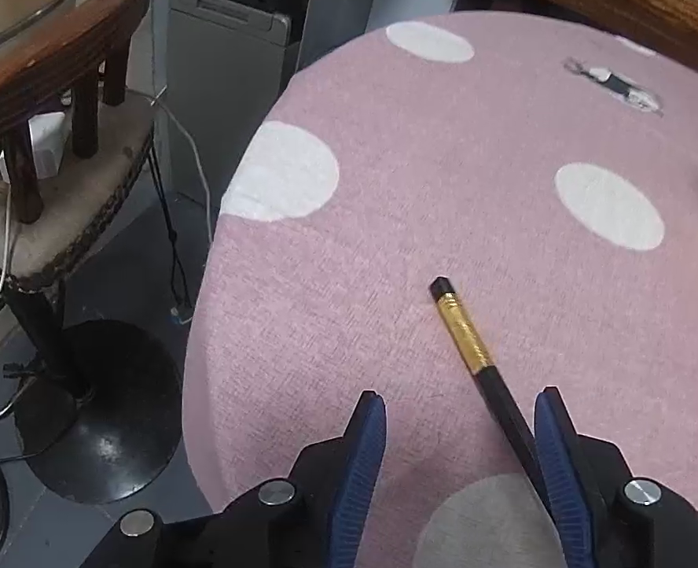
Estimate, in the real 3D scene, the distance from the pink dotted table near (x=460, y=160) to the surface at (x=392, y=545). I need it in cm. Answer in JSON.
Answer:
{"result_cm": 18.6}
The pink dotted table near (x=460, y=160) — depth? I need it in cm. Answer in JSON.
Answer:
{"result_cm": 23.8}
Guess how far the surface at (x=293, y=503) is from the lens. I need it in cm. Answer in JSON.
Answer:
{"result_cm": 7.9}
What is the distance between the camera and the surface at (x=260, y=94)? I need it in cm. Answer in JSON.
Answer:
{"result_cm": 83.0}
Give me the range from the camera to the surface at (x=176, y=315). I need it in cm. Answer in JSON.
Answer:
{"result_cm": 95.2}
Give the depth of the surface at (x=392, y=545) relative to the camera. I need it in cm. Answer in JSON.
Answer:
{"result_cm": 12.2}
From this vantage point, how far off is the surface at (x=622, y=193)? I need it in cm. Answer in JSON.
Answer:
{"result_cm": 24.5}
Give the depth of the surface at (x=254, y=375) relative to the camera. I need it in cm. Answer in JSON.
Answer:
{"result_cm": 15.2}
